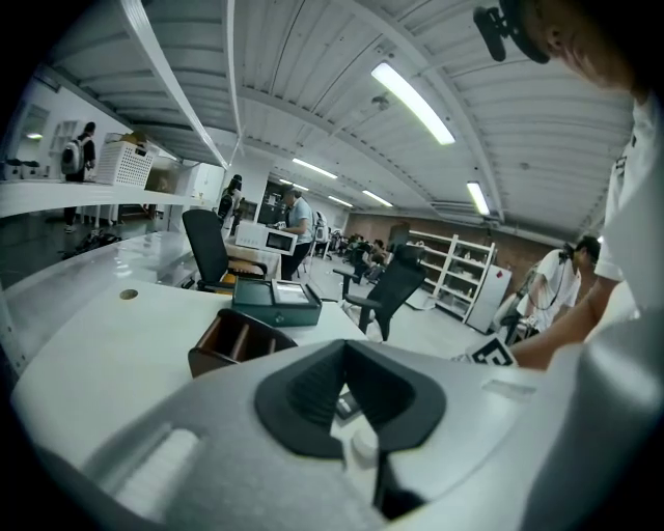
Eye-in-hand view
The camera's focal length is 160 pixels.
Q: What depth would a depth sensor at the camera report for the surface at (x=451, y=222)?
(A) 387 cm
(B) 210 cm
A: (A)
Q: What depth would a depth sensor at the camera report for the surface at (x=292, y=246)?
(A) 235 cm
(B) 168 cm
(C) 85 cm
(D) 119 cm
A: (B)
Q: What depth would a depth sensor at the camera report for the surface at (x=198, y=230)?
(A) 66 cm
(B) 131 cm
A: (A)
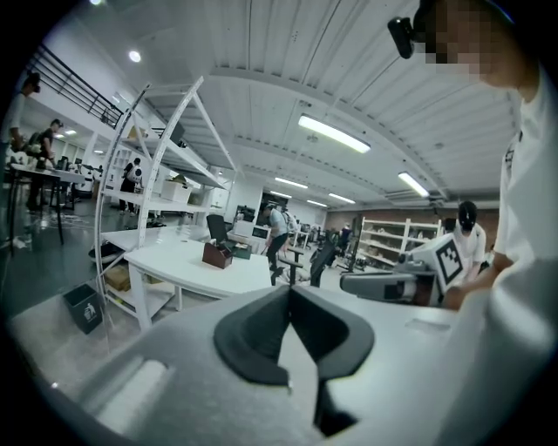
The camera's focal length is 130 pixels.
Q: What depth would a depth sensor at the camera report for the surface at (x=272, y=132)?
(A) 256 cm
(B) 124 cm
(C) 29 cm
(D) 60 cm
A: (A)
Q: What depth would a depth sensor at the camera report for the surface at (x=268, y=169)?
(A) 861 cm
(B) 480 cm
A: (B)
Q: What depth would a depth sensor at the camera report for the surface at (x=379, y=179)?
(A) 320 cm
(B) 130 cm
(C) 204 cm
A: (A)
